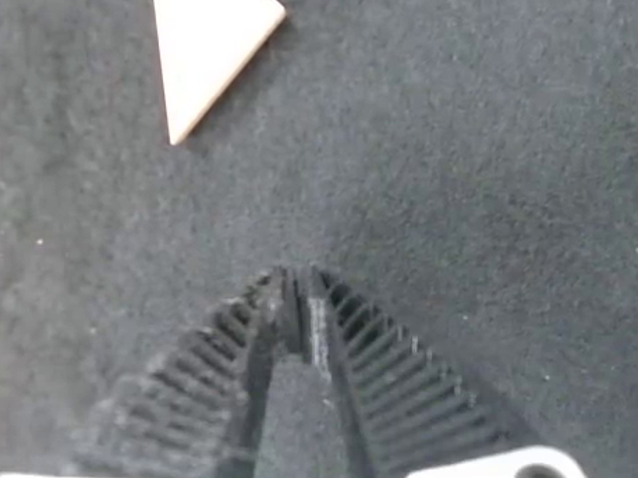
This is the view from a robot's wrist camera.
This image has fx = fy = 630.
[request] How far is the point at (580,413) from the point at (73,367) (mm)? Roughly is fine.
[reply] 114
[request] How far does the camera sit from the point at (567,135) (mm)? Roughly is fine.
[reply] 132
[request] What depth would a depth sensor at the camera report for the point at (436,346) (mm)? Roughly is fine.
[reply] 142
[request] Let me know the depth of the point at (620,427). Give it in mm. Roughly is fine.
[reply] 146
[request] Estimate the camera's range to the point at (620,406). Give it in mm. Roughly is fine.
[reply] 145
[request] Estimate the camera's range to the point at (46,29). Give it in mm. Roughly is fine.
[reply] 128
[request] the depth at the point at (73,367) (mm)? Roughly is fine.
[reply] 144
